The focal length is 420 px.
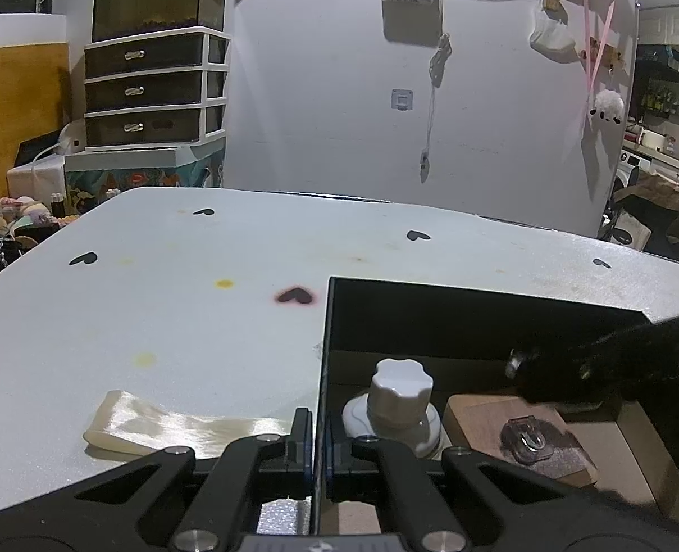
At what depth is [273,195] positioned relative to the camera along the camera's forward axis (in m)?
0.555

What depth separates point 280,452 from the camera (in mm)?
99

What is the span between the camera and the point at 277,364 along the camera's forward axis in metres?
0.249

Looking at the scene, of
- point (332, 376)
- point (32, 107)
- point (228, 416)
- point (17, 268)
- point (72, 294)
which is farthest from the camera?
point (32, 107)

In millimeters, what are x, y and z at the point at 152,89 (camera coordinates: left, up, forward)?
(427, 449, 844)

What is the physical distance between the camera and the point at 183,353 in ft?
0.818

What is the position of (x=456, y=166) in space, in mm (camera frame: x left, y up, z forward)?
(-319, 303, 1094)

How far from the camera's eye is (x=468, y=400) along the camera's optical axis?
208mm

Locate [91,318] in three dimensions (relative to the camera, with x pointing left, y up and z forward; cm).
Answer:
(18.3, -2.8, 27.0)

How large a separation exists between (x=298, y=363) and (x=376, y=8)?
1.017 metres

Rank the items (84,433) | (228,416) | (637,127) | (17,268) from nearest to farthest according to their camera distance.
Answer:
(84,433), (228,416), (17,268), (637,127)

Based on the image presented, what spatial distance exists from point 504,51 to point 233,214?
2.940ft

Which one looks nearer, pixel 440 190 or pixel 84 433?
pixel 84 433

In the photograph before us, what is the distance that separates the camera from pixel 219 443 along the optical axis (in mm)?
186

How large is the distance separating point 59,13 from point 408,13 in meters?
1.062

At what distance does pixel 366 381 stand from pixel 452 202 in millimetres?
993

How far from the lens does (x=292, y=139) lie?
1104mm

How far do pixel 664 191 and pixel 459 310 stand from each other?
3.855 ft

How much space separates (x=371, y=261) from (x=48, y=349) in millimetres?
287

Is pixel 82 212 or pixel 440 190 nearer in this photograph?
pixel 82 212

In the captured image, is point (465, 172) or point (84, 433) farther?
point (465, 172)

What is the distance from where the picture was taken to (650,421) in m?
0.185

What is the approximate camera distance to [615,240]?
1050 millimetres
